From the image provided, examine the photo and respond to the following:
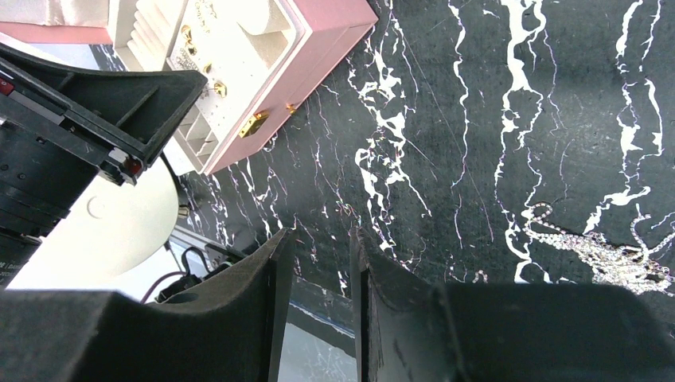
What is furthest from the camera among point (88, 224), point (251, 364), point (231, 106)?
point (88, 224)

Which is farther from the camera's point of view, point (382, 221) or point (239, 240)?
point (239, 240)

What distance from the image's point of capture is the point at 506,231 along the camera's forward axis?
0.896 ft

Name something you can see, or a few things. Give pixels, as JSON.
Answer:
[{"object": "silvery chain", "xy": [605, 251]}]

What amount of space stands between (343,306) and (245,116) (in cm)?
30.0

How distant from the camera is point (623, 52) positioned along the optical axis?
0.604 feet

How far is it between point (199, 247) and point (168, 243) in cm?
17.8

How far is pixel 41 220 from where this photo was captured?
0.21 metres

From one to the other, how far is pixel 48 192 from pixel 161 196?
0.40 m

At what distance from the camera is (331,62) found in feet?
0.93

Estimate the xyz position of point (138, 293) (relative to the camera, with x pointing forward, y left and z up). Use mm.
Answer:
(799, 465, -231)

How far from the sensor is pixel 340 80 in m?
0.31

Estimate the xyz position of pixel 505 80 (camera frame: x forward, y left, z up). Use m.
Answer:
(0.226, -0.110, 0.075)

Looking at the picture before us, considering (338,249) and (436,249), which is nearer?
(436,249)

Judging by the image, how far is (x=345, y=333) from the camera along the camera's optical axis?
1.637ft

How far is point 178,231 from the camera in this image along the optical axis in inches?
29.59

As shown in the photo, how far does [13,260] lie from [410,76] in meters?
0.29

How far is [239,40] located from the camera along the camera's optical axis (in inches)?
9.86
